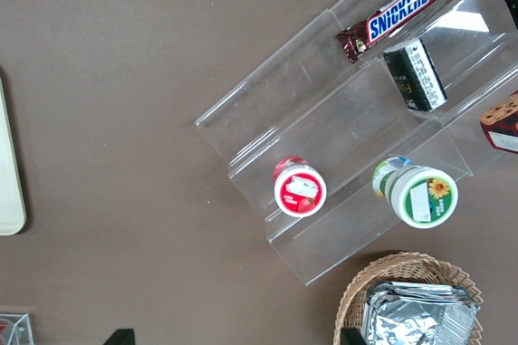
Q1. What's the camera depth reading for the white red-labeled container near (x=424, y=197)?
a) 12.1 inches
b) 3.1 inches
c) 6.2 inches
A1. a

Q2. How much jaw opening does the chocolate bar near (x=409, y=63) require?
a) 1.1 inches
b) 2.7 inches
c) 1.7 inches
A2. c

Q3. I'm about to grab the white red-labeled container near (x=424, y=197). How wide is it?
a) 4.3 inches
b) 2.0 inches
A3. b

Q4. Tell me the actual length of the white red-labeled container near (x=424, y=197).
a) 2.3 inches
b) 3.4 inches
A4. b

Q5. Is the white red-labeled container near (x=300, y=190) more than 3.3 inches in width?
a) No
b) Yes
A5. a

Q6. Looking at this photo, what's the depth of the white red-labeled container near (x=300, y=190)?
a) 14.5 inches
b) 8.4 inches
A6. a

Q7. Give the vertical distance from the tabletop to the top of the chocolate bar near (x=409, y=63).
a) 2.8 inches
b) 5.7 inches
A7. b

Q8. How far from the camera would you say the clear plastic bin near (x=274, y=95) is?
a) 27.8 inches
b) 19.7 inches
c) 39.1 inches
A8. b

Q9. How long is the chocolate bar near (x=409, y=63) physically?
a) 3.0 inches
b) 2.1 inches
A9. a

